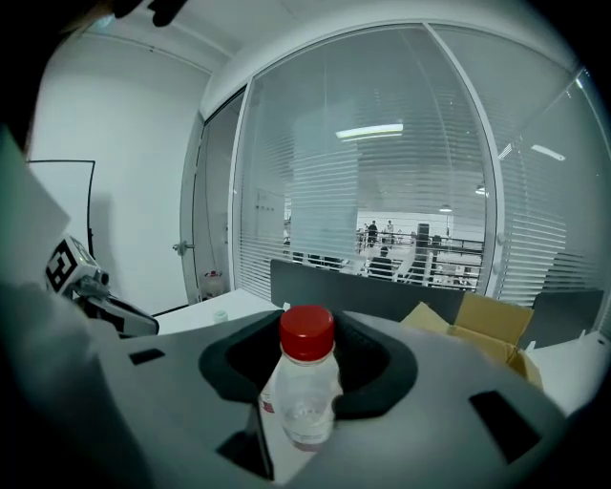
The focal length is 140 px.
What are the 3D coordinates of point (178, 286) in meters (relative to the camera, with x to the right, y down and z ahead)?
(-0.804, 0.289, 0.693)

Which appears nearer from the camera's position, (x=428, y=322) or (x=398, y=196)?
(x=428, y=322)

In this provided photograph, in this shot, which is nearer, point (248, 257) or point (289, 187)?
point (289, 187)

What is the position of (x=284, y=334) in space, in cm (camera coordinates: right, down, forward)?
(-1.5, 6.3, 8.4)

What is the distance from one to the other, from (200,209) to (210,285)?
3.375 ft

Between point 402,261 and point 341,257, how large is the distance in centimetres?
23.4

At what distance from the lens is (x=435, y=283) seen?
0.383 meters

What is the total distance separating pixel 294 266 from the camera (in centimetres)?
59.5

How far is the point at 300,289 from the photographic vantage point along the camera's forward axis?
58.7 cm

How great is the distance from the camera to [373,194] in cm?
48.9

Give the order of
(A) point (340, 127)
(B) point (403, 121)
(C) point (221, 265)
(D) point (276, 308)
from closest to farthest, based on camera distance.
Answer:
(B) point (403, 121), (A) point (340, 127), (D) point (276, 308), (C) point (221, 265)

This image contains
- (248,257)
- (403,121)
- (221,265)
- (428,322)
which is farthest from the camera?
(221,265)

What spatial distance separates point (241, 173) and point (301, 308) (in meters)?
0.977

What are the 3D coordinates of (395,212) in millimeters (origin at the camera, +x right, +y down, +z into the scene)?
(312, -96, 455)

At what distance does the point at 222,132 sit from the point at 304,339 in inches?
105.43

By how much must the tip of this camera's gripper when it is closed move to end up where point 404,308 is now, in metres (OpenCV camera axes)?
(0.321, 0.167, 0.279)

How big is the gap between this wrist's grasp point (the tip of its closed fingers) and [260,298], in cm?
74.0

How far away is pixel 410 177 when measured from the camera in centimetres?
41.1

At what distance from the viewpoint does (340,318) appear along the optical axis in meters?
0.086

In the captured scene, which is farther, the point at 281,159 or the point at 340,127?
the point at 281,159

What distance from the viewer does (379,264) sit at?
19.61 inches

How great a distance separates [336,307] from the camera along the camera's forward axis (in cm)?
50.7

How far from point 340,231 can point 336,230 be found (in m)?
0.017

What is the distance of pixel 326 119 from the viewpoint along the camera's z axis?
532 mm

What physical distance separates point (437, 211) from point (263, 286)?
2.852ft

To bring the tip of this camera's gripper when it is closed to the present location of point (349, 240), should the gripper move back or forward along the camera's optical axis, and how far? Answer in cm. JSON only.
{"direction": "forward", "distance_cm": 44.9}

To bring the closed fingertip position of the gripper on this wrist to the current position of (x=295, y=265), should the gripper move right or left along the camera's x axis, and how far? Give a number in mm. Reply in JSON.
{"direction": "left", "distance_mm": 42}
